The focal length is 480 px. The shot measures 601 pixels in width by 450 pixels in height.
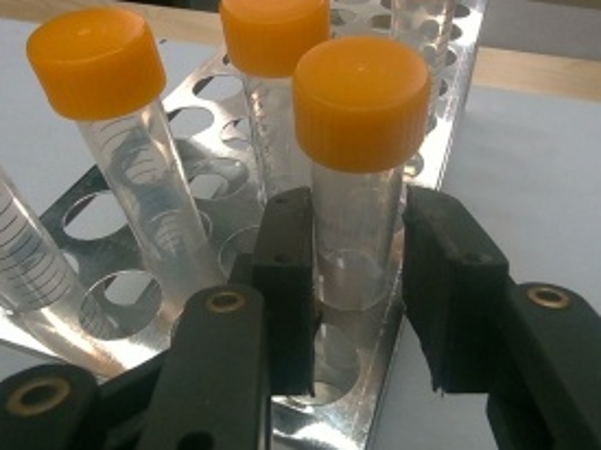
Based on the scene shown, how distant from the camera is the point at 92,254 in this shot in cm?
12.3

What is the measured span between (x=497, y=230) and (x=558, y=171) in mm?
63

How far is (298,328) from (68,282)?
68 millimetres

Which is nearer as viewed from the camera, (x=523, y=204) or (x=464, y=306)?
(x=464, y=306)

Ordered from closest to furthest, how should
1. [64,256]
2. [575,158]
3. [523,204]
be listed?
[64,256]
[523,204]
[575,158]

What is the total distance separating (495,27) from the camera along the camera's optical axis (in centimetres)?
195.2

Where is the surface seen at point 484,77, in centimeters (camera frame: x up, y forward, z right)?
(11.4, 36.2, 14.2)

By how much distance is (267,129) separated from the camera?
4.08 inches

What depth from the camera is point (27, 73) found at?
341 millimetres

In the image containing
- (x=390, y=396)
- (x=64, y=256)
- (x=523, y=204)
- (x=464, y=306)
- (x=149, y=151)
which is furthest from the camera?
(x=523, y=204)

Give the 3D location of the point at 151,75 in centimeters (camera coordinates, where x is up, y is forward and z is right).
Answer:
(2.7, 8.7, -2.6)

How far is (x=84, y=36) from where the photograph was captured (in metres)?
0.08

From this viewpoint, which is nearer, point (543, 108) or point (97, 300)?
point (97, 300)

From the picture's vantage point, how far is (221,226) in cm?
12.8

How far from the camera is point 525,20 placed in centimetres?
199.0

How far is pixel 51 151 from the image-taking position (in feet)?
0.91

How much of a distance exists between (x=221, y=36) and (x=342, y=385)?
0.39 meters

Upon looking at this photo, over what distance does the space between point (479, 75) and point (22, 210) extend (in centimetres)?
34.8

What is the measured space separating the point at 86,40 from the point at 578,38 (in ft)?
7.42

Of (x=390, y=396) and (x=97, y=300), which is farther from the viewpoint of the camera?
(x=390, y=396)

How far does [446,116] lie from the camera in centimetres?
16.0

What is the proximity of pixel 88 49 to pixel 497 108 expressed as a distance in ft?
0.89

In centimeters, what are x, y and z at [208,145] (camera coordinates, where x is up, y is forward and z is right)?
(2.5, 15.4, -2.9)
